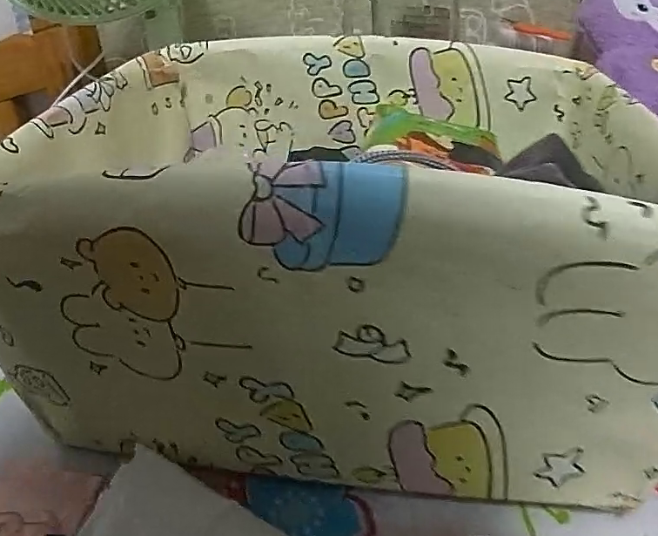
Less than 10 centimetres between the lens and the point at <92, 145>?
(a) No
(b) Yes
a
Is the point at <619, 471> more in the foreground than the point at <470, 200>?
(a) Yes
(b) No
b
Compute the depth of the point at <600, 288> in camera coordinates.
(a) 9.1 centimetres
(b) 3.5 centimetres
(c) 14.7 centimetres
(d) 5.7 centimetres
a
Determine the distance from the point at <357, 492> to the point at <92, 397>.
(a) 4.3 centimetres
(b) 8.0 centimetres
b
how far the point at <470, 200> from the point at <3, 271>
(a) 16.7 centimetres
(b) 9.8 centimetres
(c) 5.8 centimetres
b
Is the camera more than 36 centimetres away from the point at <357, 492>?
(a) Yes
(b) No
b
Can you tell how far the point at <92, 397> is from the camera?
(a) 13.1 centimetres
(b) 28.8 centimetres
(c) 19.4 centimetres
a
